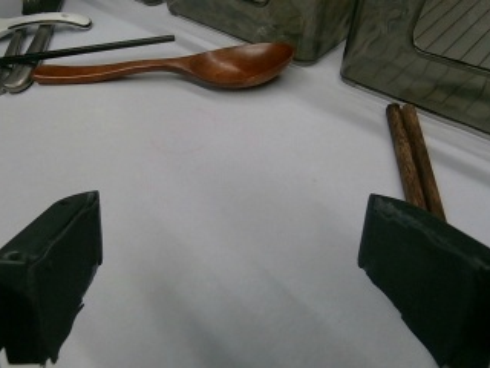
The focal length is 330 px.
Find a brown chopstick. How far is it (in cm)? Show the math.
Pixel: (417, 180)
Opposite edges: (398, 167), (428, 159)
Apparent size = √((428 − 398)² + (167 − 159)²) = 31 px
Actual size ≈ 1.3 cm
Depth = focal length × actual size ÷ apparent size = 330 × 1.3 ÷ 31 = 13.8 cm
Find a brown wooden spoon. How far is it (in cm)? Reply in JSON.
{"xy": [239, 66], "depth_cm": 20.1}
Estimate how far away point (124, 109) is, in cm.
21.0
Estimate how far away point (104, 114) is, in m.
0.210
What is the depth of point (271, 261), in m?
0.135
